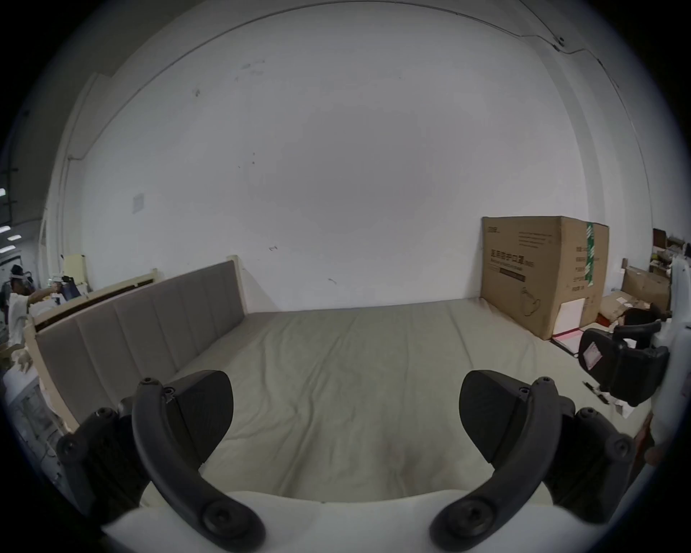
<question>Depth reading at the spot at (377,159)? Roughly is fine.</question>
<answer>995 mm.</answer>
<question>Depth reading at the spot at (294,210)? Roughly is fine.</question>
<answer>1084 mm.</answer>
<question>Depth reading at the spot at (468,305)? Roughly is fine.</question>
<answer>1010 mm.</answer>
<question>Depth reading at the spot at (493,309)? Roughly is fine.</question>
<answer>909 mm.</answer>
